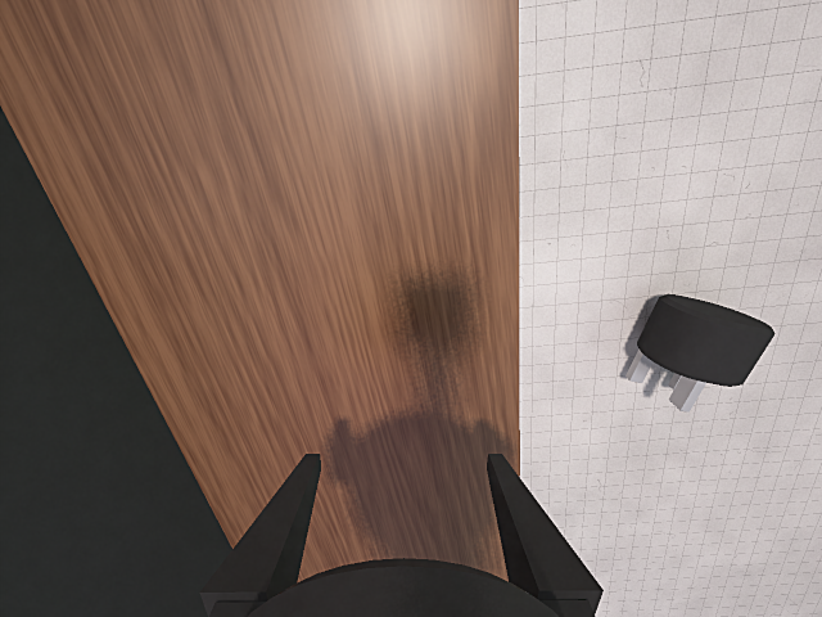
<question>The plug: how far in front of the fingers, along the direction the hand points in m?</question>
<answer>0.013 m</answer>
<question>In this picture, how far from the camera is the spot at 466,464 in m?</question>
<answer>0.206 m</answer>
<question>Distance the end effector must still advance to draw level with the spot at 299,382 in m?</question>
<answer>0.050 m</answer>
<question>Is it an upward or downward move in the gripper's image to point at the plug?</question>
<answer>up</answer>
<question>Report fingertip-to-spot at 772,384 range. I need it in m.</question>
<answer>0.189 m</answer>
<question>side-to-side offset of the spot at 299,382 from fingertips
I need it in m.</question>
<answer>0.055 m left</answer>
